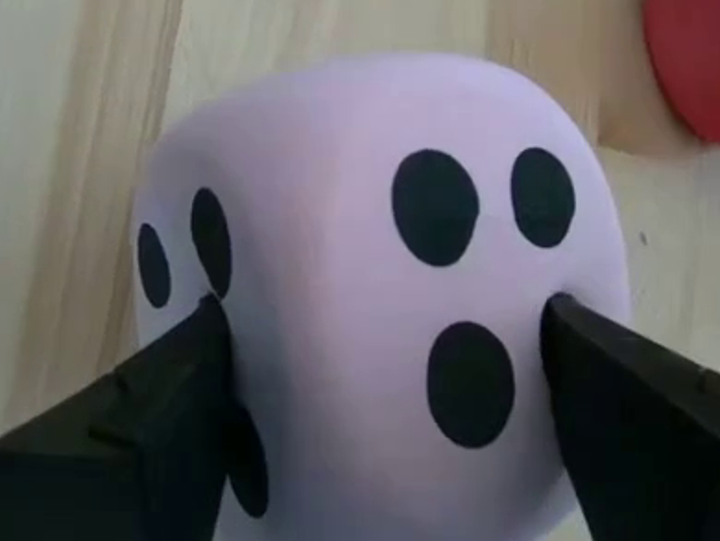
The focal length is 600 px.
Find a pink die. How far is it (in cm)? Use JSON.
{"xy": [373, 196], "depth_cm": 8.3}
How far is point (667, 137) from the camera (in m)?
0.196
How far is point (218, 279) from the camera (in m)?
0.092
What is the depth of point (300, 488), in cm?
8.2
